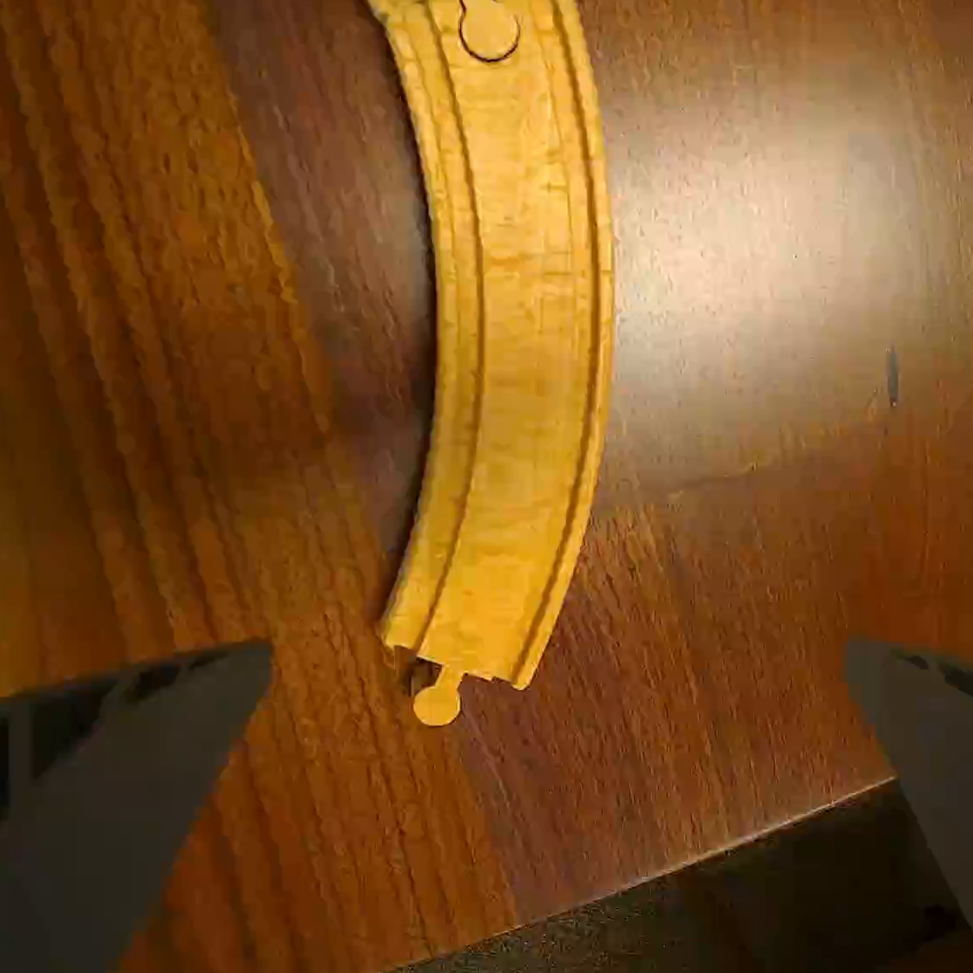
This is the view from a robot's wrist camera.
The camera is 7.7in above the table.
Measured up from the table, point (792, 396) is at 0.0in.
